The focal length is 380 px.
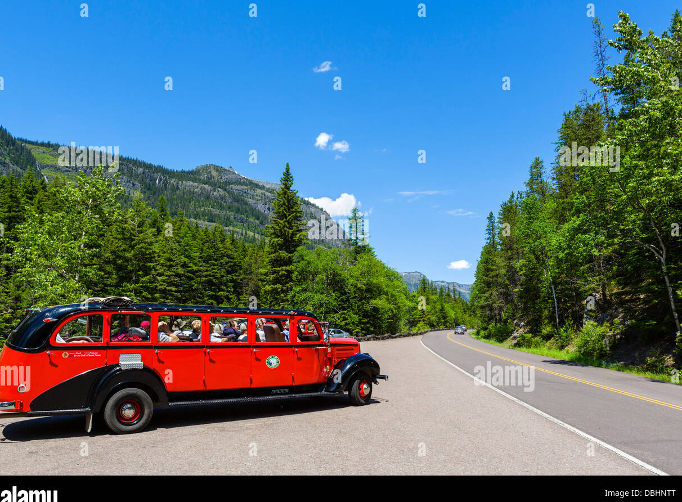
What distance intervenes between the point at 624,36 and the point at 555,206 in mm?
25569

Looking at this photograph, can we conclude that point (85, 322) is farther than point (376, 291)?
No

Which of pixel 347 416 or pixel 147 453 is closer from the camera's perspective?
pixel 147 453

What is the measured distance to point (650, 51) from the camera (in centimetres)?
1908

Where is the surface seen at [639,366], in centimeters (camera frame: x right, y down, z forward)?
(1483, 573, 1903)

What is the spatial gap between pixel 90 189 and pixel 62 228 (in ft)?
14.4

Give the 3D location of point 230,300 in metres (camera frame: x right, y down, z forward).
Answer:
(-18.76, 8.37, 64.49)

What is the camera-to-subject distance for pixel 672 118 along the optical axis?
58.5 feet

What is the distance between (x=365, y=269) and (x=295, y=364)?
44.0m

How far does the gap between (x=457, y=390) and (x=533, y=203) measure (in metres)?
32.2

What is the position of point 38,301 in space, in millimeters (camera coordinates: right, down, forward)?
(-20422, 3409, 25590)

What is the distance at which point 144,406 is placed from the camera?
6768 mm

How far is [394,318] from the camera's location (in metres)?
65.6

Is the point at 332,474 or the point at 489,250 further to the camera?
the point at 489,250

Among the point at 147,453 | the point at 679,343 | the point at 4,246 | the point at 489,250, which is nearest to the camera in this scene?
the point at 147,453

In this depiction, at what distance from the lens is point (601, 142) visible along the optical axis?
67.0 feet

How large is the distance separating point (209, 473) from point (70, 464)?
199cm

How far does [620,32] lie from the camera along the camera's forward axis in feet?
65.6

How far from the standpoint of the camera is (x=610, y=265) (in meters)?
26.6

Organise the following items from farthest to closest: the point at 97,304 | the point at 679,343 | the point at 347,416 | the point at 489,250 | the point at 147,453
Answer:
the point at 489,250
the point at 679,343
the point at 347,416
the point at 97,304
the point at 147,453

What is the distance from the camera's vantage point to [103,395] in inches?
252

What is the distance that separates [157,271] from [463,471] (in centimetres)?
4885

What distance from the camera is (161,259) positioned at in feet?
161
